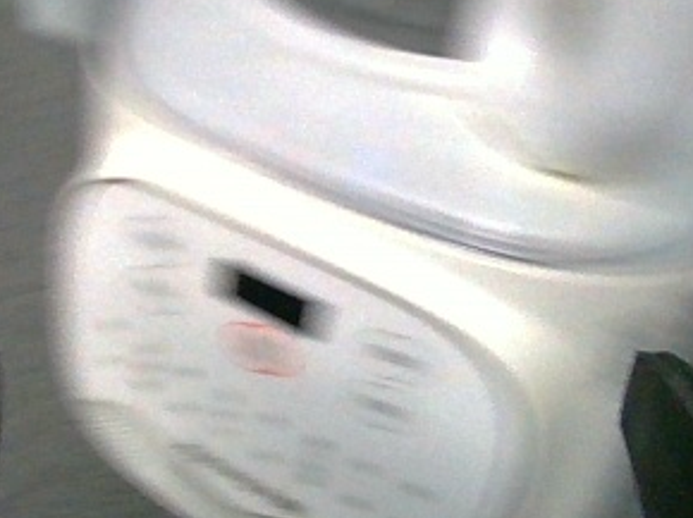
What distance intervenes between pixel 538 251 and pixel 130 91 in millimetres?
115

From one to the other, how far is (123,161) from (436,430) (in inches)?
4.29

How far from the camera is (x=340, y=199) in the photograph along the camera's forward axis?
236 millimetres

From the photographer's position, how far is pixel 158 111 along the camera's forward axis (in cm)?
24.8

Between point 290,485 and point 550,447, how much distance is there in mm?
83

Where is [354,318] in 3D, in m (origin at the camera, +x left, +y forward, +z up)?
(-0.001, 0.245, -0.015)

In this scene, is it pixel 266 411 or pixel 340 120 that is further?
pixel 266 411

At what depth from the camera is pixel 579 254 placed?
220 millimetres

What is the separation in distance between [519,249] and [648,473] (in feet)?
0.401

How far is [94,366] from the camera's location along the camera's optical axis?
300mm

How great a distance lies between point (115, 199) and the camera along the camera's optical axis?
258 millimetres

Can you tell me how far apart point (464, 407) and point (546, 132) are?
7.2 centimetres

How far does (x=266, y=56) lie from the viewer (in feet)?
0.857

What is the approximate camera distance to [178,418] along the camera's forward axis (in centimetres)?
29.6

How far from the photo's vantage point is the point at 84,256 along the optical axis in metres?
0.275

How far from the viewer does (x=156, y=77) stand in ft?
0.835

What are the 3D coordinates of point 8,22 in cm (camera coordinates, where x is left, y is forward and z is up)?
(22.5, 60.1, 15.7)

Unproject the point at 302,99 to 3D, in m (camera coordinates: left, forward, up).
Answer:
(0.012, 0.248, 0.042)

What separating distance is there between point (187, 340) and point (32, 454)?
119mm
